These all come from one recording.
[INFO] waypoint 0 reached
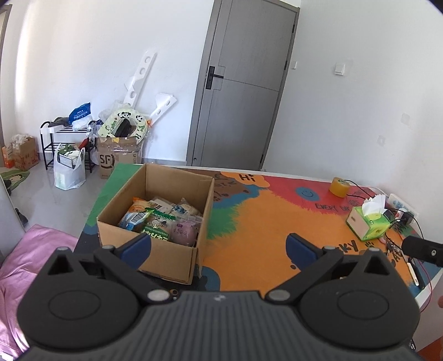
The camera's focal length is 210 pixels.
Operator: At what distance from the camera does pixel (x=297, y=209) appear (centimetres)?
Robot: 57.2 cm
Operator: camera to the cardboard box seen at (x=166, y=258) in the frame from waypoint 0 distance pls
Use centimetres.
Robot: 26.6 cm
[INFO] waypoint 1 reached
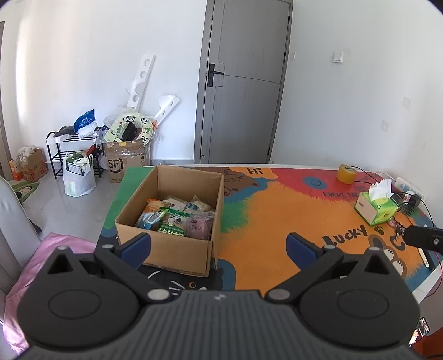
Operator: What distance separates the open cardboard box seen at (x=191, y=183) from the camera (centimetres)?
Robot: 45.4 cm
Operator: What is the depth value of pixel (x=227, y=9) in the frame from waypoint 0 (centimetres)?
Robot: 139.7 cm
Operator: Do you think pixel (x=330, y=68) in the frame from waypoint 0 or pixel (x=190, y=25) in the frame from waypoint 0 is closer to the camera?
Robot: pixel (x=330, y=68) in the frame from waypoint 0
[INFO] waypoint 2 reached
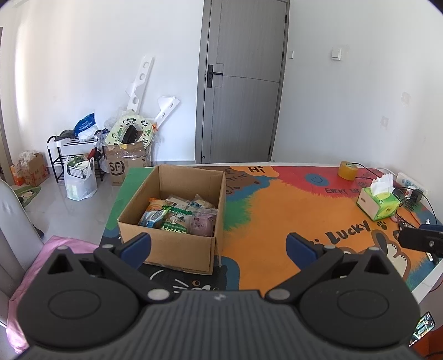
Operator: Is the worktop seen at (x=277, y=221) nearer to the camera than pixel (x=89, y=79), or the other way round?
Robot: the worktop seen at (x=277, y=221)
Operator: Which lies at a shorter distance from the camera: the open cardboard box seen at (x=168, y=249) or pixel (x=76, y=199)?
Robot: the open cardboard box seen at (x=168, y=249)
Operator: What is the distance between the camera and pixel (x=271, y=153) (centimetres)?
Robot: 228.3 cm
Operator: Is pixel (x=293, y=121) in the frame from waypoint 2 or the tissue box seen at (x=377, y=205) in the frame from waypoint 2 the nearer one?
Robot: the tissue box seen at (x=377, y=205) in the frame from waypoint 2
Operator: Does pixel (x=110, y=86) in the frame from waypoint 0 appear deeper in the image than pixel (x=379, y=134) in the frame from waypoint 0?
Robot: yes
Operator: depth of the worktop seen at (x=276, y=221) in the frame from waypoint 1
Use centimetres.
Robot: 47.6 cm
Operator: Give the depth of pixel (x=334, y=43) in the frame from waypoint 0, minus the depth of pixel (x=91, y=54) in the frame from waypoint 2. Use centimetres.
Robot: -28.5 cm
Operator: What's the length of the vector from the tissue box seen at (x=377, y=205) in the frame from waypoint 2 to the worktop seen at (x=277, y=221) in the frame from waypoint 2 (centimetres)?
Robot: 31.2 cm
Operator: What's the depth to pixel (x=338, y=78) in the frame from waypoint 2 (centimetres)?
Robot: 109.8 cm
